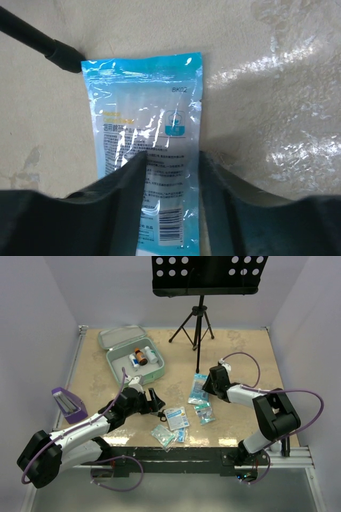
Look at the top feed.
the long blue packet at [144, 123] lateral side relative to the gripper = left
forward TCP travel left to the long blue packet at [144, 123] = 0.019 m
